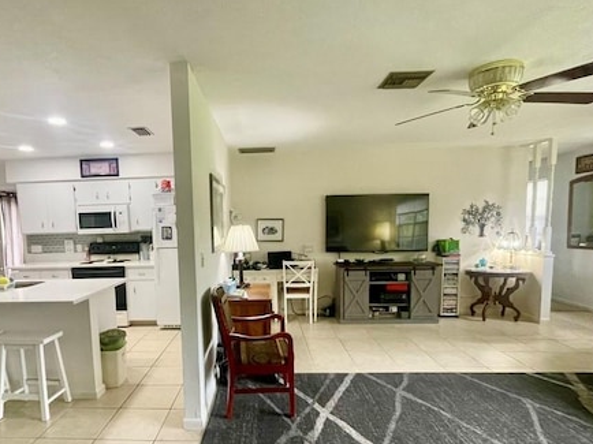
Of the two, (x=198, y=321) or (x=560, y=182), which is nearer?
(x=198, y=321)

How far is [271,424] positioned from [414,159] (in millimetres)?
4521

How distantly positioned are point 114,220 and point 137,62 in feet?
10.5

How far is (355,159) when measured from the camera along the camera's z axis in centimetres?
570

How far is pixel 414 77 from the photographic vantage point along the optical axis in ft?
9.39

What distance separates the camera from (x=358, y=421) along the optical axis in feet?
8.13

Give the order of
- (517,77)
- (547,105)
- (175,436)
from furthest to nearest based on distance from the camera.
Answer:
(547,105), (517,77), (175,436)

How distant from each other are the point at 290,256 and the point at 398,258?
1636 mm

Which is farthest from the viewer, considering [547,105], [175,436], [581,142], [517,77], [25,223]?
[581,142]

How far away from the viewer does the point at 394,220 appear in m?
5.61

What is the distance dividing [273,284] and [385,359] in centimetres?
170

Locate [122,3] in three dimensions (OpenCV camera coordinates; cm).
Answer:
(-82, -101, 166)

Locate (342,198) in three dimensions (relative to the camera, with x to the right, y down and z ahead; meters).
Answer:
(0.63, -0.31, 5.57)

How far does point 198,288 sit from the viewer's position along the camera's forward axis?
2.37 meters

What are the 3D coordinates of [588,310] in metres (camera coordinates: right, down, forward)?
(4.21, 1.37, 5.88)

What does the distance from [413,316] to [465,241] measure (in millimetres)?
1474

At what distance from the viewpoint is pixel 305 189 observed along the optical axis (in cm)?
562

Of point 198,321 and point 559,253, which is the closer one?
point 198,321

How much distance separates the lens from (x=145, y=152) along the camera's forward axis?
15.8 ft

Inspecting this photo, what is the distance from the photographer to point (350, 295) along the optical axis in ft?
16.7

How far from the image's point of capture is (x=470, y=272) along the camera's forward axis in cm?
553

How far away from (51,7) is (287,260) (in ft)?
13.6

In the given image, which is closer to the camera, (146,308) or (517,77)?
(517,77)
